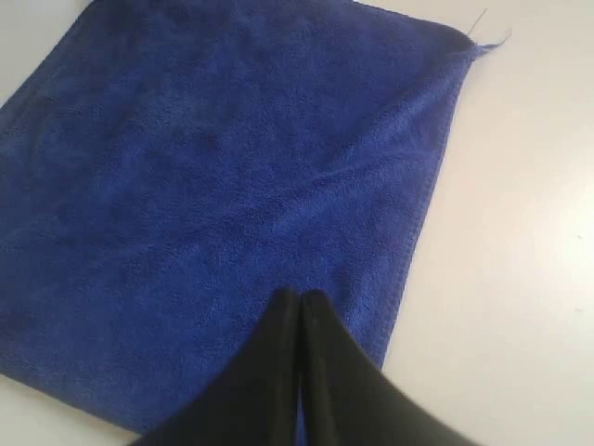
- what's the real distance pixel (586,251) to pixel (121,217)
- about 29.5 centimeters
- How much is the distance from pixel (132,110) to pixel (397,201)?
- about 19.4 centimeters
- Range to pixel (131,166)?
- about 30.2 centimeters
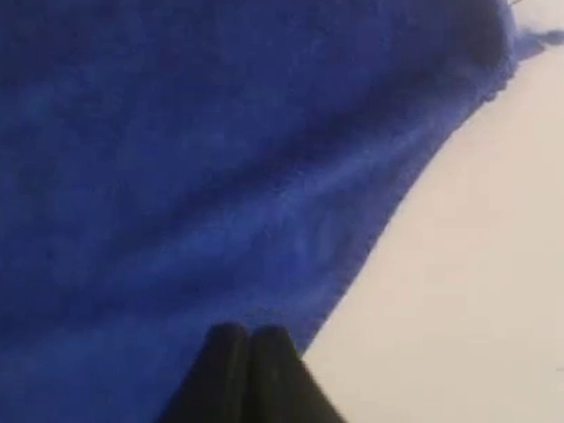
- what's the real distance pixel (326,208) to pixel (42,412)
- about 11.5 centimeters
- How much is the distance from pixel (461,76) to pixel (187,62)?
- about 9.1 centimeters
- Range to pixel (65,405)?
- about 22.3 centimeters
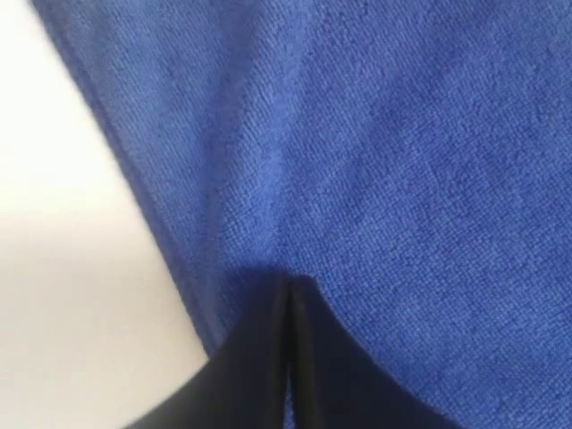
- what's the real distance pixel (433,353) to pixel (130,91)
- about 10.3 centimeters
- How much is the distance from pixel (459,332) to pixel (412,31)?
- about 7.9 centimeters
- Range to pixel (487,172)?
- about 11.5 centimeters
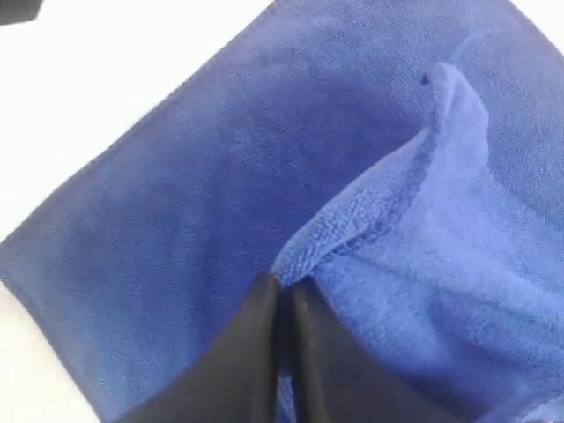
- what's the real distance pixel (229,126) to pixel (235,137)
- about 0.7 centimeters
- How much is the distance from pixel (292,85) to pixel (541,63)?
- about 11.7 centimeters
- Range to pixel (541,63)?
- about 20.4 centimeters
